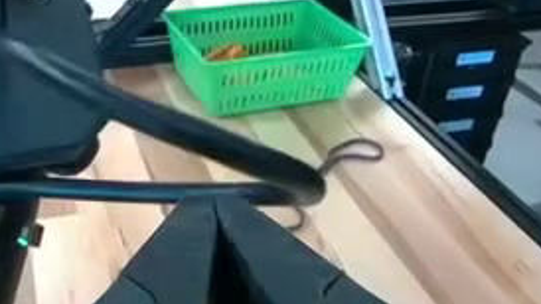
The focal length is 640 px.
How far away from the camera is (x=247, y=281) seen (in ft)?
0.261

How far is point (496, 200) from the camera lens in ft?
1.584

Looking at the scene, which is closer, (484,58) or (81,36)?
(81,36)

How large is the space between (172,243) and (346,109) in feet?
1.608

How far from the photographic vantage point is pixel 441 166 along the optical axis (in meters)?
0.508

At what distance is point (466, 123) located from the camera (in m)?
0.776

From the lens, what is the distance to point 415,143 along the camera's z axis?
0.534 metres

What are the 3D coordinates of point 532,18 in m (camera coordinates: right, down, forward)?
(0.280, -0.147, 0.747)

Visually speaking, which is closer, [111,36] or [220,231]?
[220,231]

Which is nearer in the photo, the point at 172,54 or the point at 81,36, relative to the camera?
the point at 81,36

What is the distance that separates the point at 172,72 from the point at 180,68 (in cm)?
2.6

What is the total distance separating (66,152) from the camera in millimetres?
187

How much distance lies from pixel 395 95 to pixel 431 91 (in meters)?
0.156

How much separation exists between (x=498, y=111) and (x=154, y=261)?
0.761 metres

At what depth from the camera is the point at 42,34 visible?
7.42 inches

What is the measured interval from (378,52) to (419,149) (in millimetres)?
116

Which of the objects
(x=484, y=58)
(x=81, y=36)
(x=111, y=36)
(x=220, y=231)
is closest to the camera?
(x=220, y=231)

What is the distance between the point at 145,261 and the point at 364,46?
486 mm

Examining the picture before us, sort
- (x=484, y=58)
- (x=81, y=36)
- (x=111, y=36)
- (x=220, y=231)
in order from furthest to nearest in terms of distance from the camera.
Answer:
(x=484, y=58) > (x=111, y=36) > (x=81, y=36) > (x=220, y=231)

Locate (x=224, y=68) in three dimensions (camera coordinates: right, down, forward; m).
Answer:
(-0.037, -0.065, 0.497)

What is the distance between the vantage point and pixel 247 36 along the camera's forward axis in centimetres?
61.1

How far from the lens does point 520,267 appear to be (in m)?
0.426

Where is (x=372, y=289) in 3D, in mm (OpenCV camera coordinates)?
(57, 79, 393)
